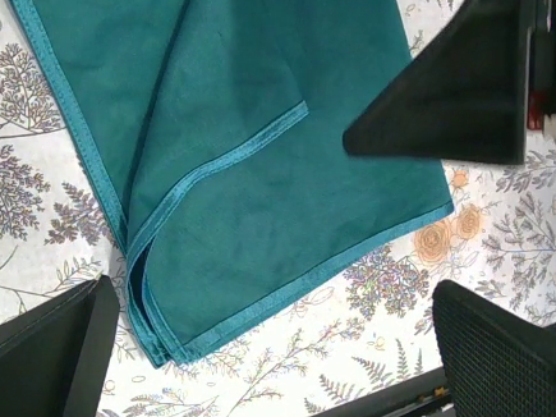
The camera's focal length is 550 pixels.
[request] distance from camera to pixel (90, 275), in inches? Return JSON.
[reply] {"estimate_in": 11.8}
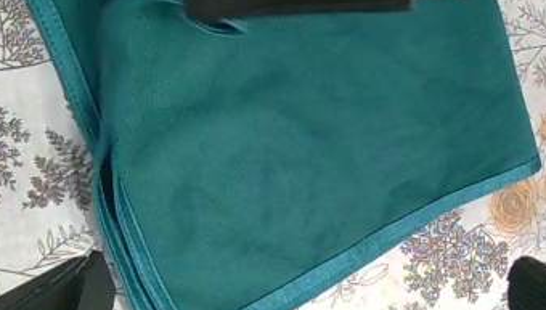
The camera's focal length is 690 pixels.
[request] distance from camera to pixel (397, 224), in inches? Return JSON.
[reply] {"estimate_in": 14.6}
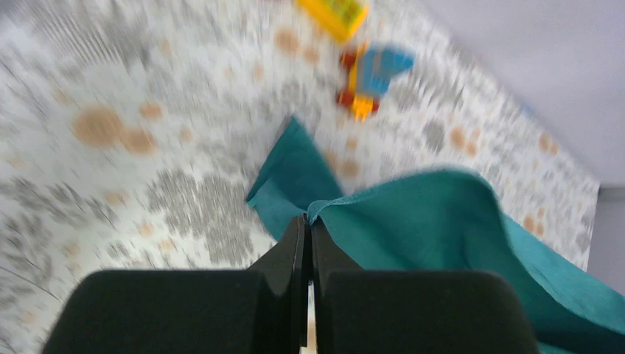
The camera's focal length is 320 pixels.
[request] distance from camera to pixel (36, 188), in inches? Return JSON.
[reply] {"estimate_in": 12.2}
